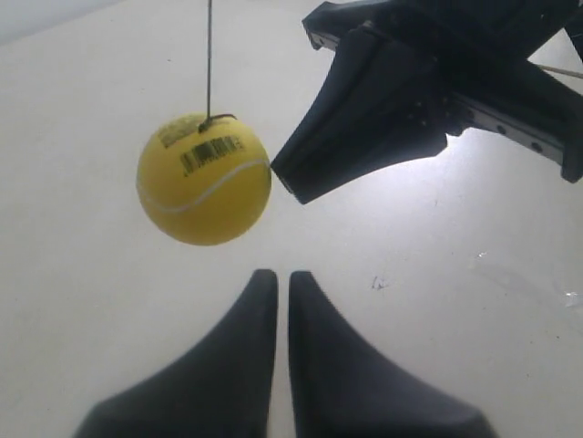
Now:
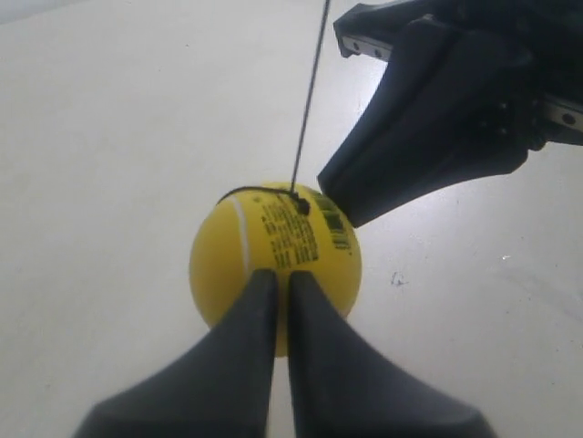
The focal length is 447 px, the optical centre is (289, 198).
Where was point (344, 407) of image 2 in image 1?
on the gripper
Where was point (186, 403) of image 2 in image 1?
on the gripper
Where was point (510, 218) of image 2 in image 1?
[486, 215]
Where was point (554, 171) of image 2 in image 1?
[528, 165]
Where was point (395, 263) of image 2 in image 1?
[375, 267]
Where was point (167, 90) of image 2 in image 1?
[147, 107]
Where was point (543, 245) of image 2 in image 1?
[518, 241]
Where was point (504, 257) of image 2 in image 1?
[480, 255]
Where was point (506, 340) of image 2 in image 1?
[482, 336]
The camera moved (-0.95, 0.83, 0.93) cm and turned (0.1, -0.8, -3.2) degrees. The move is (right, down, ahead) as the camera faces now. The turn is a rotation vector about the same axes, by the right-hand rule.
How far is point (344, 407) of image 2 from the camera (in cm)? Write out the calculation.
Same point in image 1: it moves with the camera, so can't triangulate
Depth ≈ 5.6 cm
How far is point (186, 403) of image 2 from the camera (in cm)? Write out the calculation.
Same point in image 1: it moves with the camera, so can't triangulate
Depth ≈ 5.6 cm
